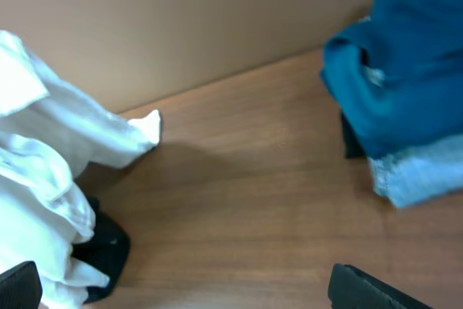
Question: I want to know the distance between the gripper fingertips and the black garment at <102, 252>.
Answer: 0.450 metres

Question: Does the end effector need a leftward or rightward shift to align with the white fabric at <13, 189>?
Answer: Left

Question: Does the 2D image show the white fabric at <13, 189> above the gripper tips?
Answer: Yes

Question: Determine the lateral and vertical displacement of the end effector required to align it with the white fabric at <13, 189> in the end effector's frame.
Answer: Left 0.212 metres and down 0.100 metres

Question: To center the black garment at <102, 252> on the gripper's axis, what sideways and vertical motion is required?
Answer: Left 0.151 metres and down 0.270 metres

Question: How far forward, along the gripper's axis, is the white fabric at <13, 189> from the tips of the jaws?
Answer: 0.237 metres

